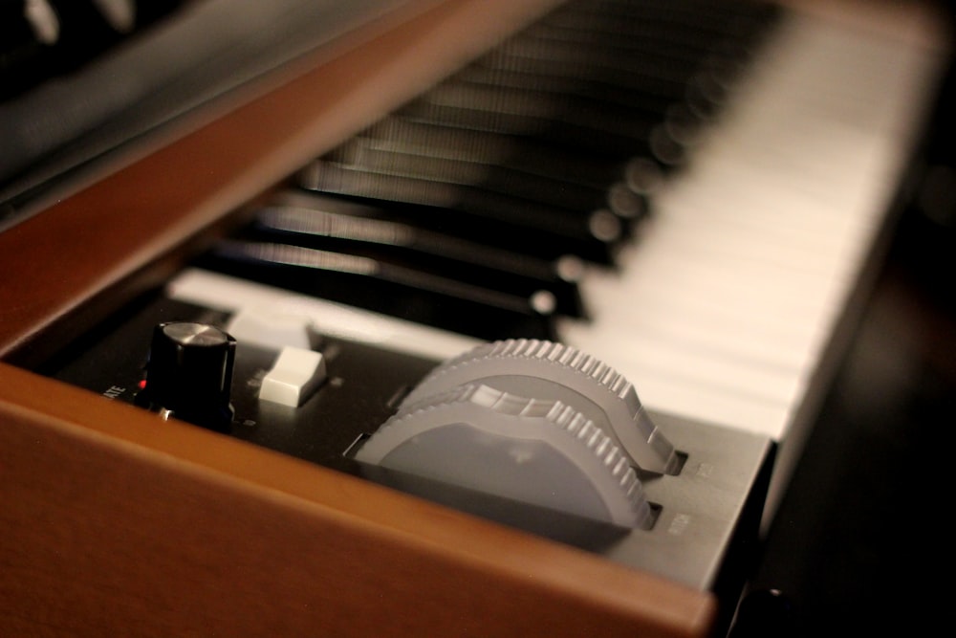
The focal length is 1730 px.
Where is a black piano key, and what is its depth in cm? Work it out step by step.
Position in the image: (385, 288)
Edge pixels: (202, 256), (554, 328)
Size in pixels = √((554 - 202)² + (328 - 256)²) = 359 px
Physical size ≈ 8.2 cm
Depth = focal length × physical size / size in pixels = 1730 × 8.2 / 359 = 39.5 cm
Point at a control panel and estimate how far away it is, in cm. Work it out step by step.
Position in the image: (448, 425)
Edge pixels: (93, 333), (758, 511)
Size in pixels = √((758 - 93)² + (511 - 333)²) = 688 px
Physical size ≈ 12.5 cm
Depth = focal length × physical size / size in pixels = 1730 × 12.5 / 688 = 31.4 cm
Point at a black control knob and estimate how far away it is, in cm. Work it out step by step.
Position in the image: (190, 374)
Edge pixels: (180, 321), (200, 425)
Size in pixels = √((200 - 180)² + (425 - 321)²) = 106 px
Physical size ≈ 1.9 cm
Depth = focal length × physical size / size in pixels = 1730 × 1.9 / 106 = 31.0 cm
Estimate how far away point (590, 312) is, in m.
0.414
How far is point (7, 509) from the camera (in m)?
0.305
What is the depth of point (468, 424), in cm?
29.8
